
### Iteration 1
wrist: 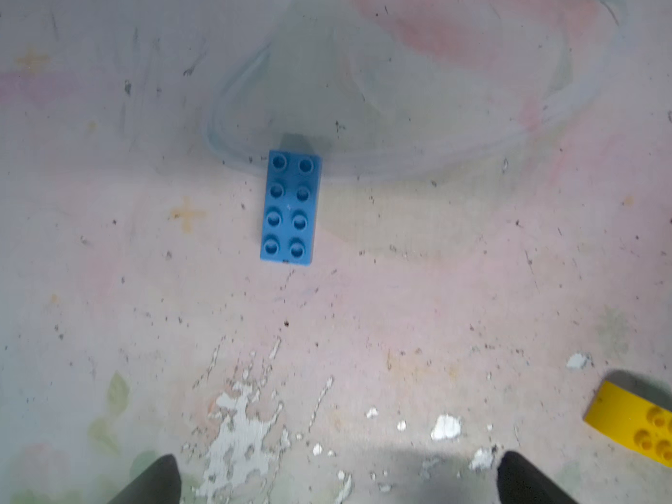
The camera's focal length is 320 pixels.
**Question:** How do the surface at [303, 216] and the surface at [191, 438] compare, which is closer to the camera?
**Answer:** The surface at [303, 216].


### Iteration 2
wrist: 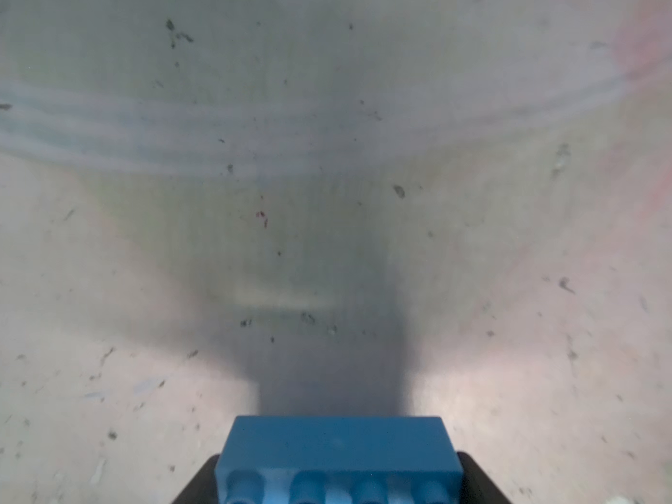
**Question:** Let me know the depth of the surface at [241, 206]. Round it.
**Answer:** 0.10m.

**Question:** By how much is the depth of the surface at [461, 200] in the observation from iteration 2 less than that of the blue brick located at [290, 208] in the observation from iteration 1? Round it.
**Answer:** 0.10m.


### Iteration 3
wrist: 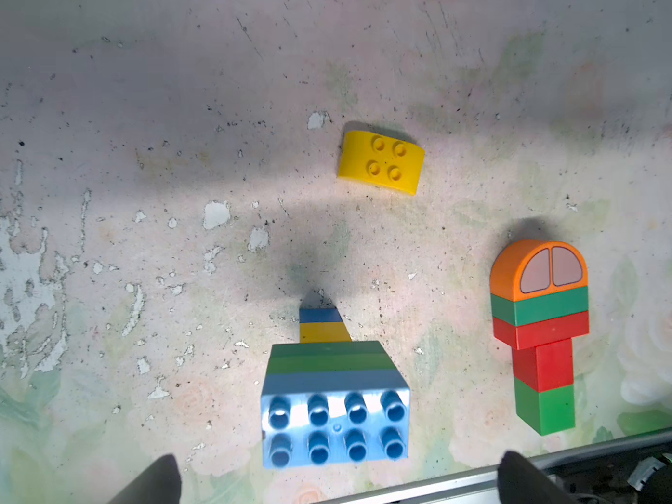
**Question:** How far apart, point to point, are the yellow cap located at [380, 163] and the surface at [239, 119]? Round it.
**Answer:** 0.11m.

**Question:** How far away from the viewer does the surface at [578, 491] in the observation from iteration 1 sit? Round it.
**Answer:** 0.23m.

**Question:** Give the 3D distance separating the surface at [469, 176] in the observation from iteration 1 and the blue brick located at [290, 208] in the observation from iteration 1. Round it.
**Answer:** 0.12m.

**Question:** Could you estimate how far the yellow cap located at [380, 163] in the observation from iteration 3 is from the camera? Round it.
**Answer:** 0.24m.

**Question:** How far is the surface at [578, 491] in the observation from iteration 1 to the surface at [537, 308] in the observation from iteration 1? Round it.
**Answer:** 0.13m.

